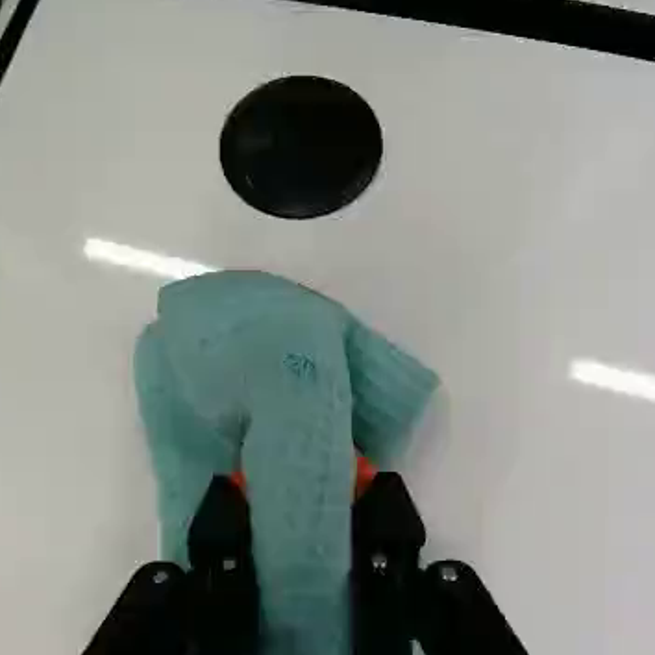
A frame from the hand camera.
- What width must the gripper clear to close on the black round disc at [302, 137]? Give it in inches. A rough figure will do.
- Maybe 3 in.
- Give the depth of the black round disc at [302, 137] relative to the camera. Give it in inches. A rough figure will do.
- The camera is 10 in from the black round disc at [302, 137].
